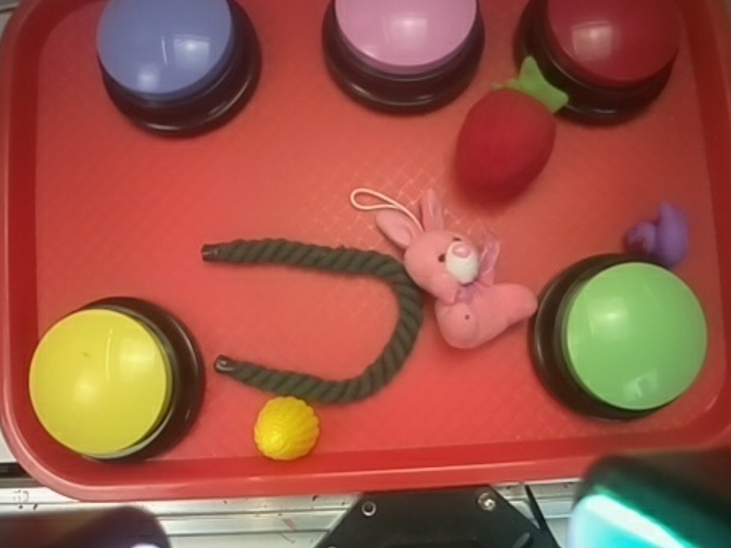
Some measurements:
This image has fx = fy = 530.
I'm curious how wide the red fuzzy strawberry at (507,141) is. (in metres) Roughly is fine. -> 0.04 metres
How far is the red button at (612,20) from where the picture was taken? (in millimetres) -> 253 millimetres
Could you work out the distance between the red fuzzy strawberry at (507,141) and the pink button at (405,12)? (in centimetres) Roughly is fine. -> 8 centimetres
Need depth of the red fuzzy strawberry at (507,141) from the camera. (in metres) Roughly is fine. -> 0.24 metres
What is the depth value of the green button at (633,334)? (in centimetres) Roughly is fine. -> 25 centimetres
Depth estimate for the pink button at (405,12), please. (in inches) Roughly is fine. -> 10 inches
